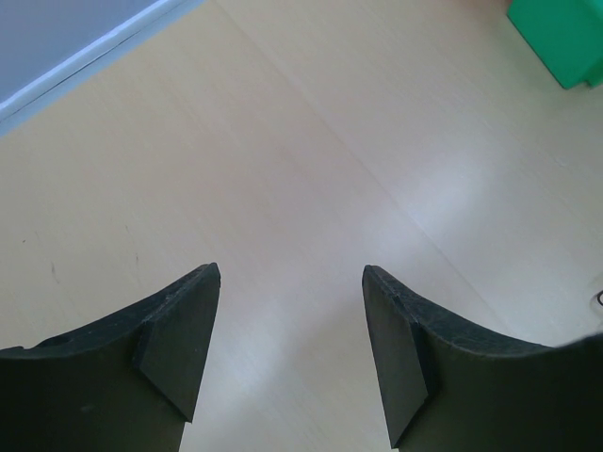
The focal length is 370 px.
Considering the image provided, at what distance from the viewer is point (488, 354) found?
0.06 m

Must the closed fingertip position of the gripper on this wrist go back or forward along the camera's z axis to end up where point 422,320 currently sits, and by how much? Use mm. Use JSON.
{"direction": "back", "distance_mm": 61}

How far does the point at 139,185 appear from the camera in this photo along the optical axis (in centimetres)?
34.9

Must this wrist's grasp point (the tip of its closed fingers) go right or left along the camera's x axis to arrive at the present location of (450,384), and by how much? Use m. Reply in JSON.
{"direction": "right", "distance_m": 0.032}

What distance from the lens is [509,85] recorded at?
1.152 ft

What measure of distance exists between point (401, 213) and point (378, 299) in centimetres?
21.7

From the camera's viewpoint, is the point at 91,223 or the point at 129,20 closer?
the point at 91,223

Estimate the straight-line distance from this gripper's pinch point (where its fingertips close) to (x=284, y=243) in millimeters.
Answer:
178

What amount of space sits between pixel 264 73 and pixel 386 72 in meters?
0.12

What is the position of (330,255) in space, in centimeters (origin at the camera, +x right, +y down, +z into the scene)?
(2.3, 2.1, 32.2)

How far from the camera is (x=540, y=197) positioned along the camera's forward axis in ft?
1.06

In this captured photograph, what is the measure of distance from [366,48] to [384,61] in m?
0.02

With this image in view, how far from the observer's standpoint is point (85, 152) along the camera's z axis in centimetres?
36.1

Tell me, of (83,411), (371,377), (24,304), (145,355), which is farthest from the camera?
(24,304)

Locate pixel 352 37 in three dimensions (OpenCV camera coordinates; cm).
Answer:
(5.0, -19.8, 37.4)

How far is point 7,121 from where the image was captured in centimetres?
38.1

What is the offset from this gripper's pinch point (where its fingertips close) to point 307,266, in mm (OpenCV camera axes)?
(9, 15, 172)

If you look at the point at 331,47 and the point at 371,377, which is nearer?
the point at 371,377

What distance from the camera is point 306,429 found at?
291 millimetres

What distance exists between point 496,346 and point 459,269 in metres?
0.26

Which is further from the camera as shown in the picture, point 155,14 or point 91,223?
point 155,14

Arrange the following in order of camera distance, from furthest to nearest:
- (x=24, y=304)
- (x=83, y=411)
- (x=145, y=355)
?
1. (x=24, y=304)
2. (x=145, y=355)
3. (x=83, y=411)

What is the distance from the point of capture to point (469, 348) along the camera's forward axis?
0.07 meters

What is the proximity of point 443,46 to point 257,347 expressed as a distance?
0.34m

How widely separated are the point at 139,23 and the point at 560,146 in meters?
0.44

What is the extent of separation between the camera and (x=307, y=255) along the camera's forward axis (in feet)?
1.06

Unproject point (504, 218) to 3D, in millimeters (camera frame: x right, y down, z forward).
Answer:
(176, -11, 321)
